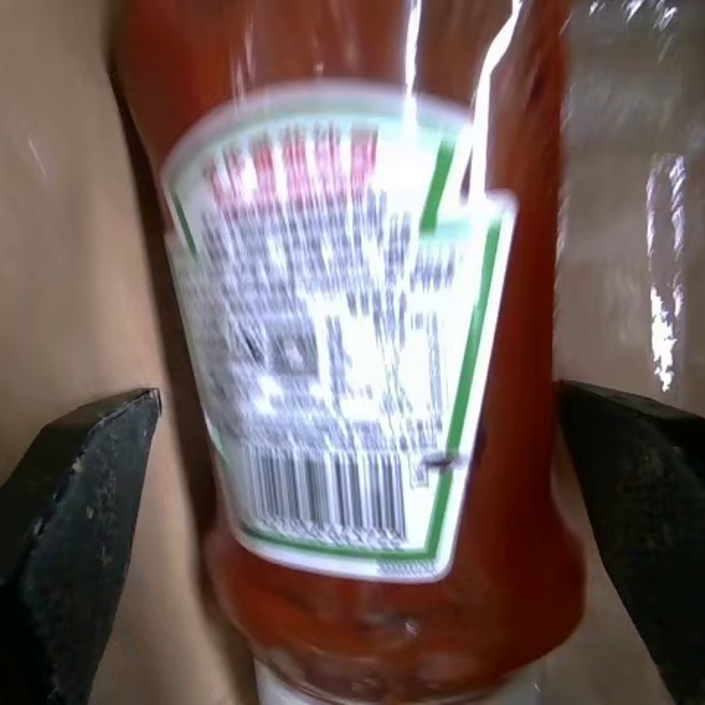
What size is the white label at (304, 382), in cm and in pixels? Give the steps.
Actual size ≈ 6.6 cm
Opposite edges: (273, 559), (358, 83)
Apparent size = √((358 − 273)² + (559 − 83)²) = 484 px
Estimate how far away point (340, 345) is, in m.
0.07
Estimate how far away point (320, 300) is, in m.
0.07
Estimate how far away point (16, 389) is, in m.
0.09
